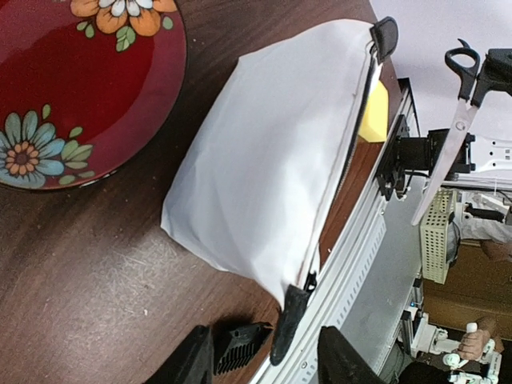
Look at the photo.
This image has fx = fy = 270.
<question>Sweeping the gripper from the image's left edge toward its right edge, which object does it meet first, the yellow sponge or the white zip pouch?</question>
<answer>the white zip pouch</answer>
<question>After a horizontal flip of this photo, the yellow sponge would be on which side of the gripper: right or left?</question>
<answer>left</answer>
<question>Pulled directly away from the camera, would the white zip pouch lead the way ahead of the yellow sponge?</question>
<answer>no</answer>
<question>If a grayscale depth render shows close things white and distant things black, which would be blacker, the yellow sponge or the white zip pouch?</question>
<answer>the yellow sponge</answer>
